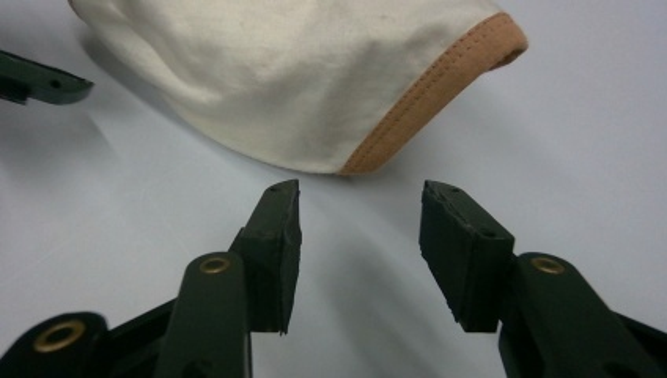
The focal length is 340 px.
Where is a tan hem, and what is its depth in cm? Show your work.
Position in the image: (428, 87)
Edge pixels: (347, 159), (516, 25)
Span in the image = √((516 − 347)² + (159 − 25)²) = 216 px
Physical span ≈ 6.4 cm
Depth = focal length × physical span / span in the image = 340 × 6.4 / 216 = 10.1 cm
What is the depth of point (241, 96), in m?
0.125
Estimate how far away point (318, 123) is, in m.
0.119
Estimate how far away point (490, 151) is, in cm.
14.7
